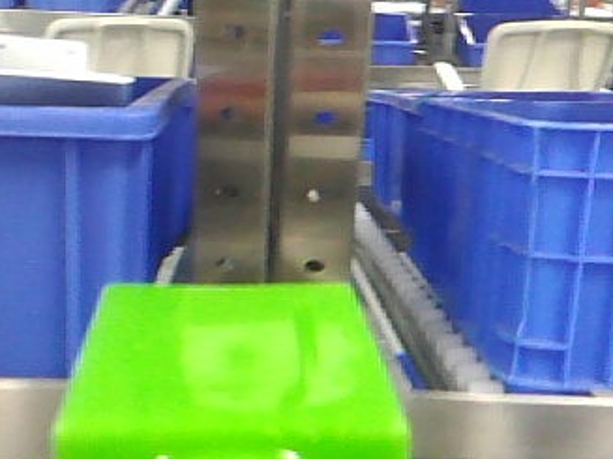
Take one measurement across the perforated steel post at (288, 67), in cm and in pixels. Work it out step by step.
Physical size ~ 10.6 cm
Edges: (196, 65), (370, 69)
Apparent size = sqrt((370 - 196)**2 + (69 - 65)**2) = 174 px
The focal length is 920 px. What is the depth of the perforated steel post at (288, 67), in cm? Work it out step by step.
Distance = focal length * physical size / apparent size = 920 * 10.6 / 174 = 56.0 cm
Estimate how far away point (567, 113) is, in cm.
89.7
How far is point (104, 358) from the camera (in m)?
0.095
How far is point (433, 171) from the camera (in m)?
0.778
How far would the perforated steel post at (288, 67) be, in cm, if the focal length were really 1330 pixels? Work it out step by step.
Distance = focal length * physical size / apparent size = 1330 * 10.6 / 174 = 81.0 cm
